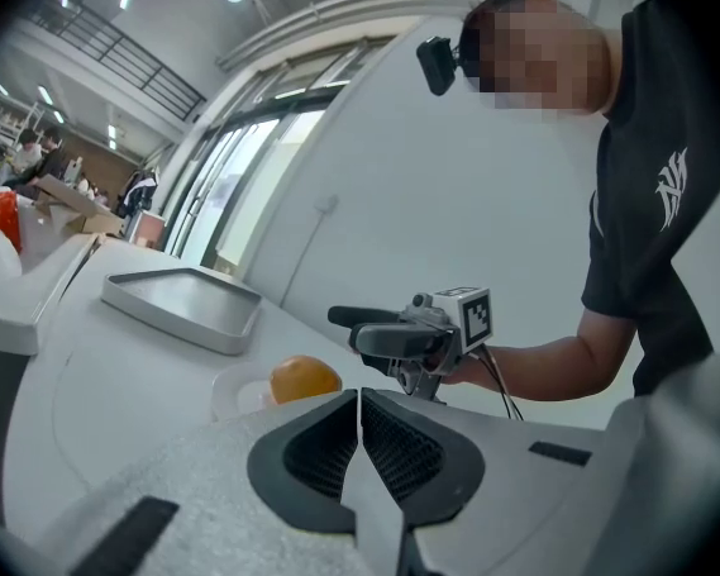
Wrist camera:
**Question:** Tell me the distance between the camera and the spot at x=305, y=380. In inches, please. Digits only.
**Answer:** 7.5

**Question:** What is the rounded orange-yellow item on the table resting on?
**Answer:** The rounded orange-yellow item is on a white plate.

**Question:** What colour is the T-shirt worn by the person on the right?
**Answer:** Black

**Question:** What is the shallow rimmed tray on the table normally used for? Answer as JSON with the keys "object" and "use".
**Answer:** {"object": "tray", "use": "holding or carrying items"}

